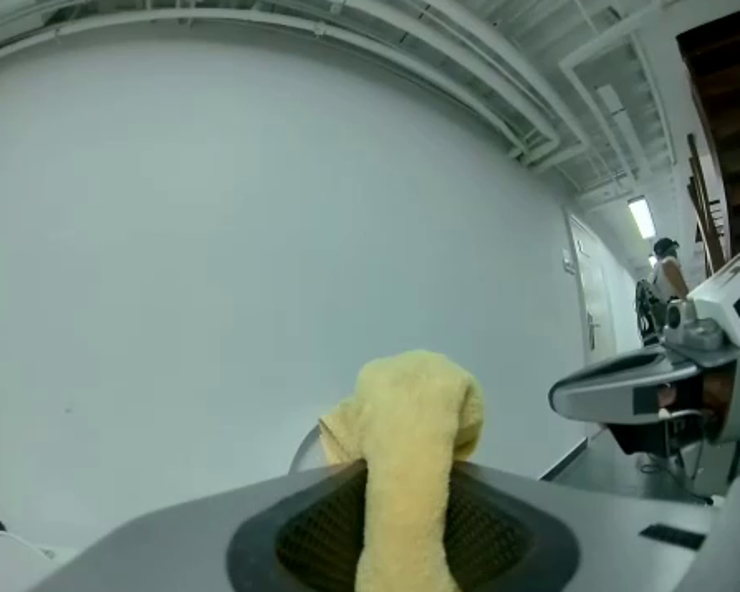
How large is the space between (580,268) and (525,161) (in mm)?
1000

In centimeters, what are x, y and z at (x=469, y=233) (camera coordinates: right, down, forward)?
(43.7, -28.7, 106.7)

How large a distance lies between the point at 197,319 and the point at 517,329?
125.5 centimetres

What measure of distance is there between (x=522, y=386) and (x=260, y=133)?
1.479 metres

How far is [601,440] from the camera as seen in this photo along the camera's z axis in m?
1.311

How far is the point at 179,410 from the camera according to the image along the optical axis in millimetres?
473

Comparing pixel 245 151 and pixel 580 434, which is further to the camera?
pixel 580 434

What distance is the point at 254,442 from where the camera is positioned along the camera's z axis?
1.711 feet

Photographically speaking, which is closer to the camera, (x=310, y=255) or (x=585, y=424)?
(x=310, y=255)

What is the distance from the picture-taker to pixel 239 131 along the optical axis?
716 mm

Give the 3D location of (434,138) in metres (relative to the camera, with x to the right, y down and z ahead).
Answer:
(0.303, -0.797, 1.148)

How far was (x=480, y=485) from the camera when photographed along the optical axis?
6.9 centimetres

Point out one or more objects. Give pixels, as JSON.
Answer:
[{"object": "cloth", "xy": [404, 491]}]

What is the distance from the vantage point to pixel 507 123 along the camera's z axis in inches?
54.33

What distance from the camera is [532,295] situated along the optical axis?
1.221 metres

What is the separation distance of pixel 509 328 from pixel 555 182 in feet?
5.940

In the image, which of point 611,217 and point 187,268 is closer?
point 187,268

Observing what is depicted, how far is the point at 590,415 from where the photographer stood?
4.76 inches
